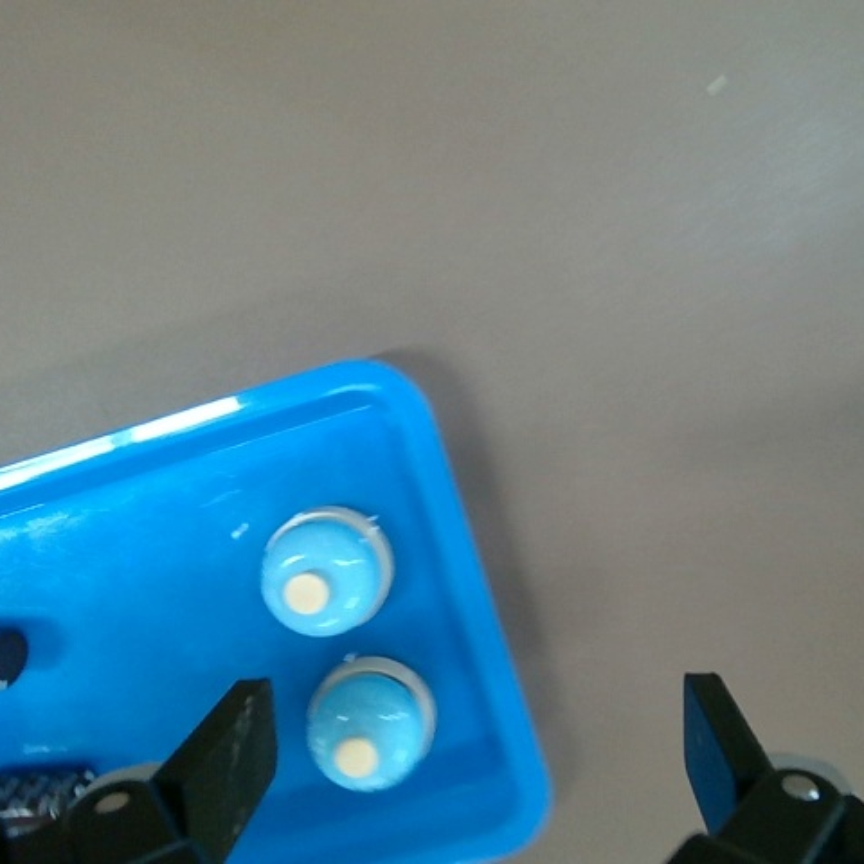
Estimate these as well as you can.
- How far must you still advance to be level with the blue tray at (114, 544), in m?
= 0.199
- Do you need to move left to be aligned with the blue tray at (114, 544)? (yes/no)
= Yes
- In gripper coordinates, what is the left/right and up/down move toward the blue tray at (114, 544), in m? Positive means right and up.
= (-0.202, -0.021)
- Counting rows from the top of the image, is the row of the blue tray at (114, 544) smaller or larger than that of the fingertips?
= Smaller
